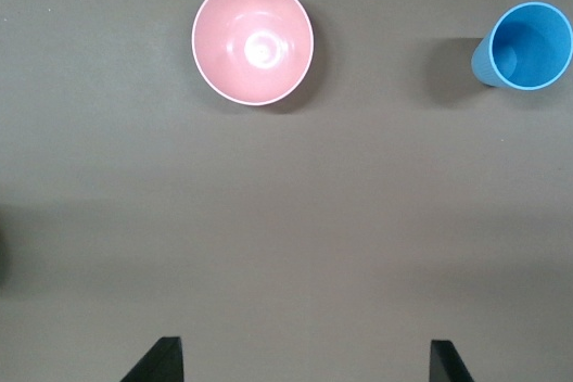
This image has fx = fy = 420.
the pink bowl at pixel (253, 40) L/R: left
